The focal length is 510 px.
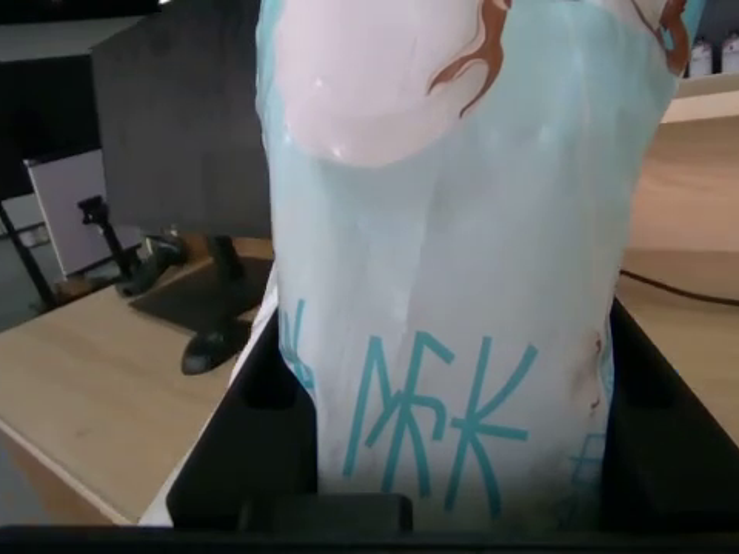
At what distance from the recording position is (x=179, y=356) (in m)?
0.529

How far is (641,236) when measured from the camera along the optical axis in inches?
20.01

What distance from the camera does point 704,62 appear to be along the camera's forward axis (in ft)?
4.983

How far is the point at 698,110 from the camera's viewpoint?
403mm
